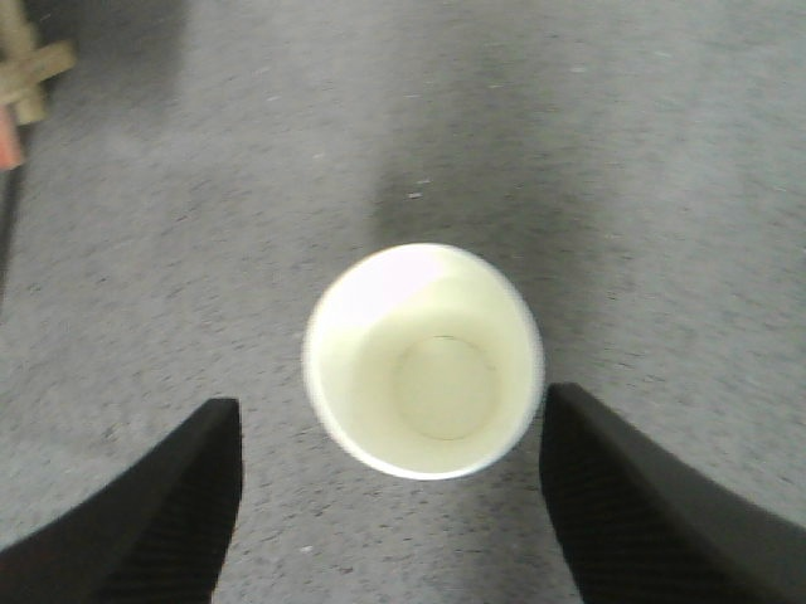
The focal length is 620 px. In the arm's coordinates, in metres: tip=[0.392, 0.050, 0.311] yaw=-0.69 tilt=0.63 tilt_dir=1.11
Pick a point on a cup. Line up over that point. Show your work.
Cup: at (423, 371)
Spot straight below the gripper: (447, 426)
Gap right in the image ≈ -0.013 m
Gap up in the image ≈ 0.030 m
Image right, in the arm's axes = (cos(yaw), sin(yaw)) = (cos(-0.69), sin(-0.69)) = (0.771, -0.637)
Image up, in the arm's axes = (-sin(yaw), cos(yaw)) = (0.637, 0.771)
Move = gap right * image right + gap up * image up = -0.013 * (0.771, -0.637) + 0.030 * (0.637, 0.771) = (0.009, 0.031) m
Target = tip + move = (0.392, 0.050) + (0.009, 0.031) = (0.401, 0.081) m
Length of the move = sqrt(0.009^2 + 0.031^2) = 0.032 m
Lined up to begin with (within 0.02 m)? 0.032 >= 0.02, so no
